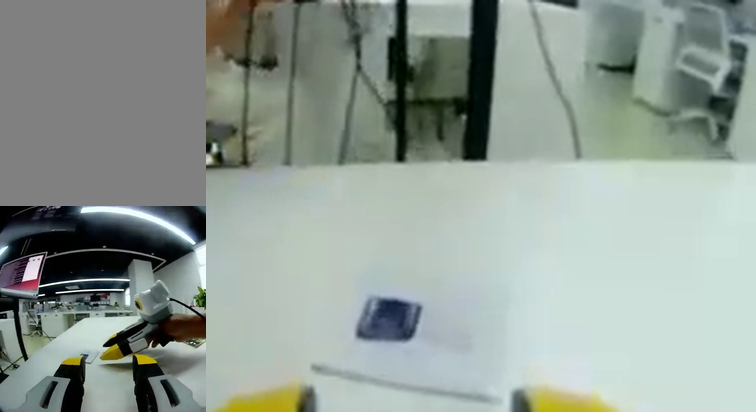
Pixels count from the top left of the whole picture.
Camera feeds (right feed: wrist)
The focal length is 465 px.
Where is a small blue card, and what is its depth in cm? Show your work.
Position in the image: (392, 320)
Edge pixels: (359, 318), (419, 318)
Size in the image = 419 − 359 = 60 px
Actual size ≈ 2.3 cm
Depth = focal length × actual size / size in the image = 465 × 2.3 / 60 = 17.8 cm
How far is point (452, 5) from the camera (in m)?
1.681
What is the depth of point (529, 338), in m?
0.167
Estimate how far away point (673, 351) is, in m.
0.156
